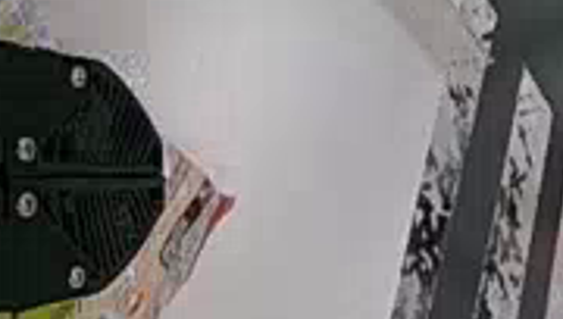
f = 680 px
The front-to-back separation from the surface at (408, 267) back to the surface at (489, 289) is 0.4 meters.
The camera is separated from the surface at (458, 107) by 2.3 meters.
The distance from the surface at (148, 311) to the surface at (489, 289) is 2.4 meters.
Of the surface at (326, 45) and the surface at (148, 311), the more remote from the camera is the surface at (326, 45).
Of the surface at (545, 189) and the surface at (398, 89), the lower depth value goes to the surface at (398, 89).
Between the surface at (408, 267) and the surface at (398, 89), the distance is 1.5 meters.
